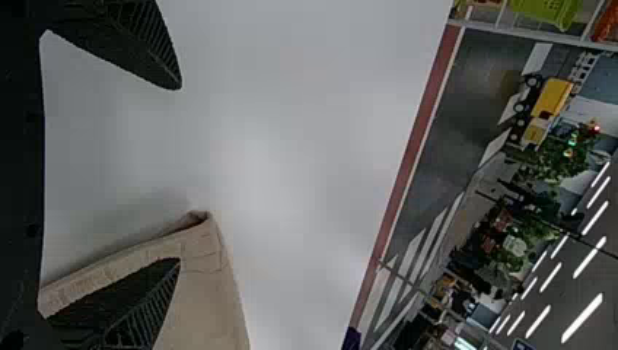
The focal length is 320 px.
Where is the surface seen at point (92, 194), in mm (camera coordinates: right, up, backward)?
(-149, -14, -216)

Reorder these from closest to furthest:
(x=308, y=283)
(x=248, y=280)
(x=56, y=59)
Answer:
(x=56, y=59) < (x=248, y=280) < (x=308, y=283)

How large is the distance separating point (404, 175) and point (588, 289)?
18.940 ft

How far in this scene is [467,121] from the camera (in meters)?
4.110

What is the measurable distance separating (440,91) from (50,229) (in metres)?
3.145

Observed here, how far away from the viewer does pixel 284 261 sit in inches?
18.00

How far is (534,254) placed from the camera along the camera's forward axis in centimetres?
889.5

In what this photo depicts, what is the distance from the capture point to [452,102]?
332.6 centimetres

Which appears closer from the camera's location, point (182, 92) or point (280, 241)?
point (182, 92)

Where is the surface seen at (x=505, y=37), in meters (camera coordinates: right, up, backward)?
(2.326, 1.623, -3.714)

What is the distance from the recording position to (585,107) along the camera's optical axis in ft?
27.914

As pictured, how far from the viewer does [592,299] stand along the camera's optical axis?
5.680 m

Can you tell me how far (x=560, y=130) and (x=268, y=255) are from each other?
34.251ft

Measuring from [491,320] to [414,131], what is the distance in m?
8.756

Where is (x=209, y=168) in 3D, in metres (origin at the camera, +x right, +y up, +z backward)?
(-0.089, 0.005, -0.280)

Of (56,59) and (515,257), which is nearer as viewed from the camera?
(56,59)

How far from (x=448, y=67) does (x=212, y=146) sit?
9.846 ft

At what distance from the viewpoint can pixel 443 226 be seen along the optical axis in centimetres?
609.5

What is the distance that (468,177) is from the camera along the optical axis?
5.861 metres

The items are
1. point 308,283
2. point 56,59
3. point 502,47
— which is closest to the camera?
point 56,59

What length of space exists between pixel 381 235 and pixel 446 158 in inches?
60.07

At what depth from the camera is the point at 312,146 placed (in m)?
0.383
